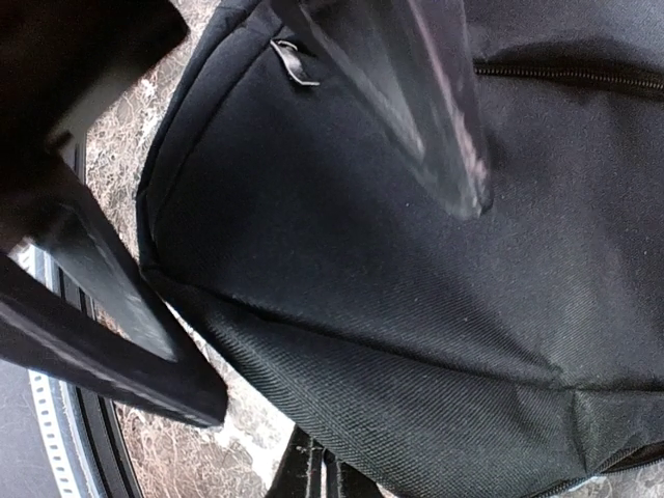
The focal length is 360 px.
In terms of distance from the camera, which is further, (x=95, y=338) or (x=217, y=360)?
(x=217, y=360)

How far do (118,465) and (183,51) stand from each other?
13.59 inches

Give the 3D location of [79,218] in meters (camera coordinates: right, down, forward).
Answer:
(-0.057, -0.007, 0.070)

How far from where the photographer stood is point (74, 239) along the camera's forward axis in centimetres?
7.2

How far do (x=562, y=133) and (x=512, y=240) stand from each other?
54 mm

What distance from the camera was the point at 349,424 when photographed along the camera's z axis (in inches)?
3.11

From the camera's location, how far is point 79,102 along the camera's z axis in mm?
66

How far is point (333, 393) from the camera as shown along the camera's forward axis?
0.083 m

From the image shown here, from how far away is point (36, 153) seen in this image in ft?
0.204

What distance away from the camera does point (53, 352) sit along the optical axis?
4.2 cm

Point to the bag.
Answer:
[394, 342]

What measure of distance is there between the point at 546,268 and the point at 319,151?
10.3 cm

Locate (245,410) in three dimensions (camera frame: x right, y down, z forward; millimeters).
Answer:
(-44, 92, 187)

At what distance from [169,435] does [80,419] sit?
102 mm

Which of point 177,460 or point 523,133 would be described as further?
point 177,460

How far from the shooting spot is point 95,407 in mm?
220

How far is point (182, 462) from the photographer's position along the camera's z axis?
7.54 inches

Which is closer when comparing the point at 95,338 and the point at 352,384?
the point at 95,338
